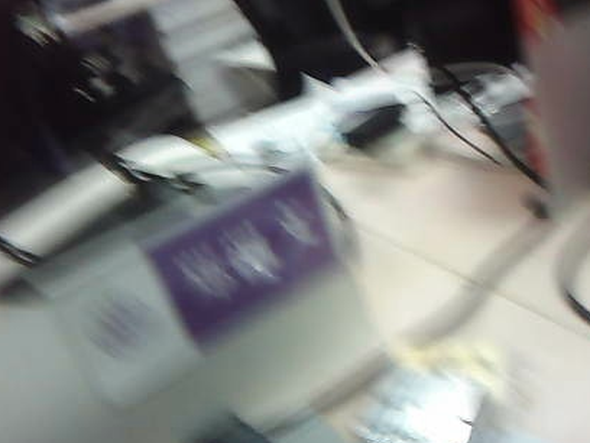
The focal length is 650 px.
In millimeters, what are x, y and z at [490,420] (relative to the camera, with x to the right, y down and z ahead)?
(114, 116, 375)

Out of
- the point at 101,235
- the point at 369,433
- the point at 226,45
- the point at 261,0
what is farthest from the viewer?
the point at 226,45

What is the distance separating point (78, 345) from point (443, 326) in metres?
0.26

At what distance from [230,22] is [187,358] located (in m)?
3.59

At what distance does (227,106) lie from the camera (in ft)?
13.01

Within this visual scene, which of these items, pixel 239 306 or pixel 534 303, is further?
pixel 534 303

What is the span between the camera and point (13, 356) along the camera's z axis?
0.38 metres

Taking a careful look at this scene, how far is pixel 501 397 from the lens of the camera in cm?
39.3

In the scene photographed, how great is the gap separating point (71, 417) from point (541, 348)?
0.31 m

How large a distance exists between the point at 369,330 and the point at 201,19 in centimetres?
353.6

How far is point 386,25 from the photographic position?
2056 mm

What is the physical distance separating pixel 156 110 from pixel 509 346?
42.4cm

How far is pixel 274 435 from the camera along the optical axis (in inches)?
17.92

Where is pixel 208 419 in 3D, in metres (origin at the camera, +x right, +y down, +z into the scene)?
(-0.058, 0.134, 0.449)

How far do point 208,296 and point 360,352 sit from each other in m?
0.14

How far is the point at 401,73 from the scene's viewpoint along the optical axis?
1035 millimetres

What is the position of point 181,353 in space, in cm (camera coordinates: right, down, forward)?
(-7.2, 8.4, 42.4)

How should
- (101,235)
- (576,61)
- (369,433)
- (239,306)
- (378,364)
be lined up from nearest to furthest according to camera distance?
(369,433)
(239,306)
(378,364)
(576,61)
(101,235)

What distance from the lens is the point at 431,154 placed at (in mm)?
784

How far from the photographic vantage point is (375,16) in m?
2.14

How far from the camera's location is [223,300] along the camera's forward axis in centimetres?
42.6

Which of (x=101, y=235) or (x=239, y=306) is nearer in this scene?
(x=239, y=306)

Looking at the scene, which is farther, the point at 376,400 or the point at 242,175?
the point at 242,175
